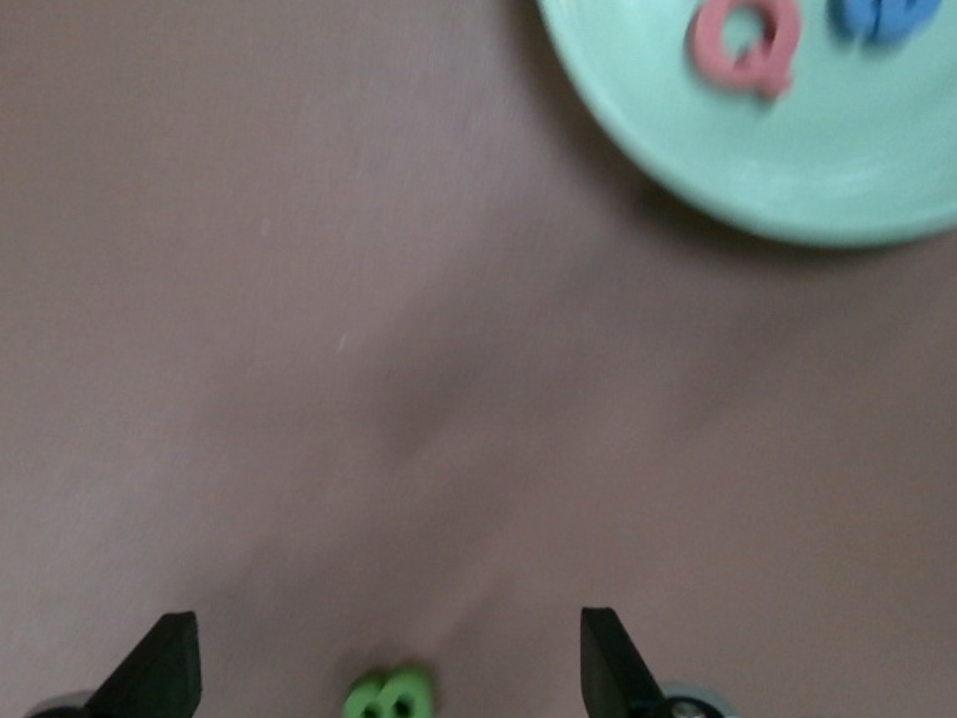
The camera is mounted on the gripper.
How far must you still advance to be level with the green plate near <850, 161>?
5.8 centimetres.
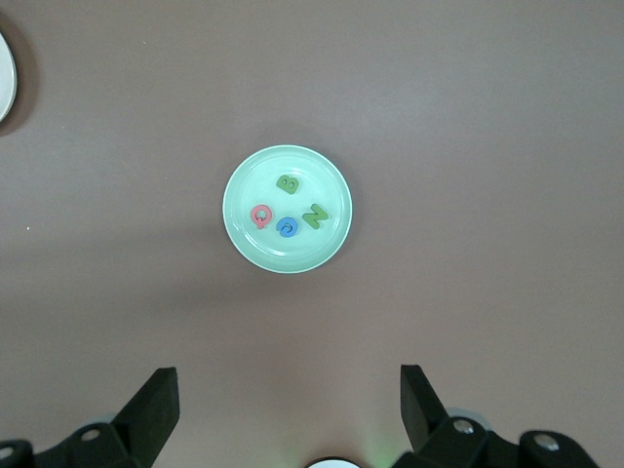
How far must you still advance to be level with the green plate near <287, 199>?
44.4 centimetres.
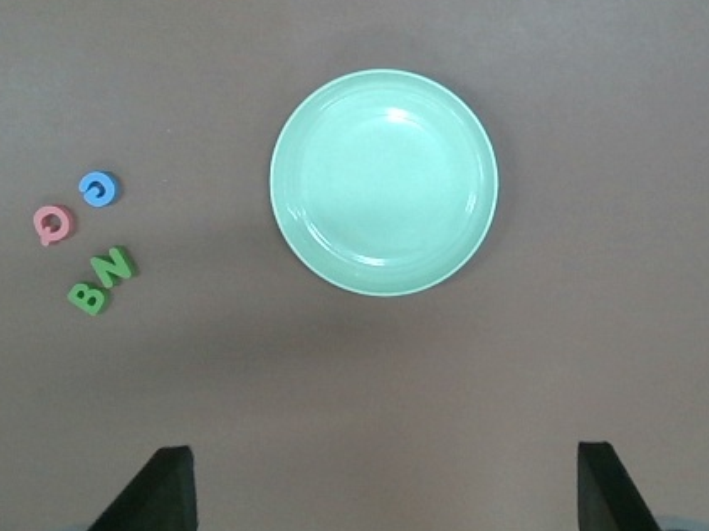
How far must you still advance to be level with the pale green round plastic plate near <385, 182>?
43.2 centimetres.
